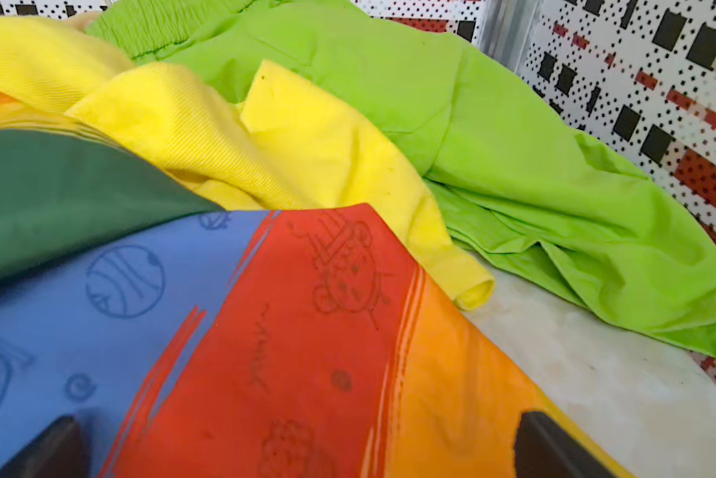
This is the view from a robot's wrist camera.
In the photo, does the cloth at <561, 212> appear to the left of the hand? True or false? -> false
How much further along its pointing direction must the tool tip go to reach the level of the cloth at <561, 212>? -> ~199 mm
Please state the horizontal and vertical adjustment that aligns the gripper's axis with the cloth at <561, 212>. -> 172 mm to the right and 67 mm down
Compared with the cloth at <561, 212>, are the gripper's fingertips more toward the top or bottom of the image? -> bottom
